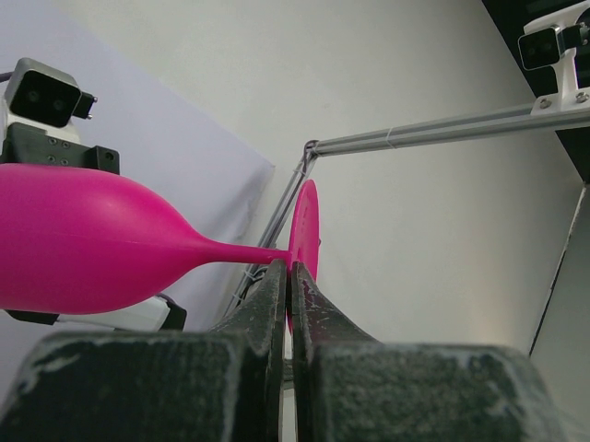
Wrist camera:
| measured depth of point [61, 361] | 3cm |
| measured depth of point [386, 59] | 125cm |
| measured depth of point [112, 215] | 14cm |
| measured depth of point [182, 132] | 86cm |
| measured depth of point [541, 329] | 197cm |
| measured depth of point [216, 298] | 90cm |
